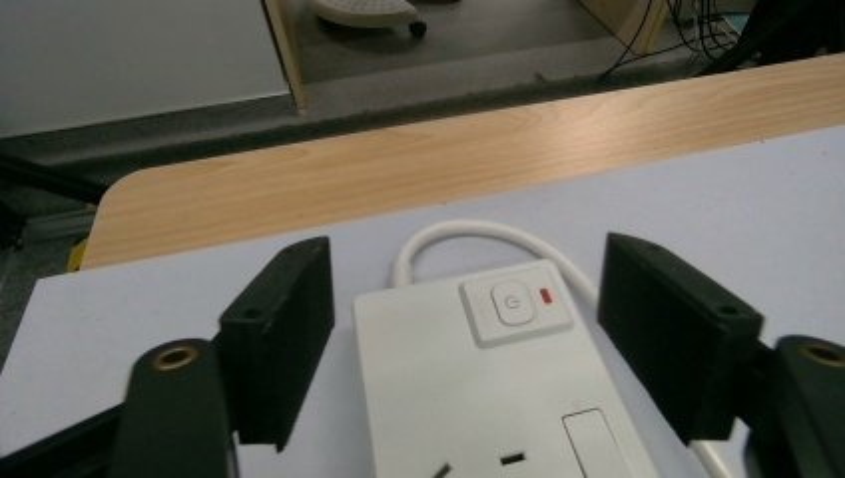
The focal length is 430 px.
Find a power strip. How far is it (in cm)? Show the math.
Location: (495, 403)
Edge pixels: (368, 400), (604, 367)
Span in the image = sqrt((604 - 368)^2 + (400 - 367)^2) = 238 px
Physical span ≈ 8.4 cm
Distance = focal length * physical span / span in the image = 430 * 8.4 / 238 = 15.2 cm
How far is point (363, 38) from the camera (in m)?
1.561
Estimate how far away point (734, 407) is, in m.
0.075
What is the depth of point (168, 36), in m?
1.093
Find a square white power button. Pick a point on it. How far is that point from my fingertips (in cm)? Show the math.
Where the fingertips would meet: pixel (459, 267), depth ≈ 11.4 cm
Square white power button: pixel (517, 303), depth ≈ 16.7 cm
Ahead = object depth - fingertip depth = 16.7 - 11.4 = 5.3 cm
Right of the fingertips ≈ 2.7 cm
Down from the fingertips ≈ 1.7 cm
Distance = sqrt(ahead^2 + right^2 + down^2) = sqrt(5.3^2 + 2.7^2 + 1.7^2) = 6.2 cm
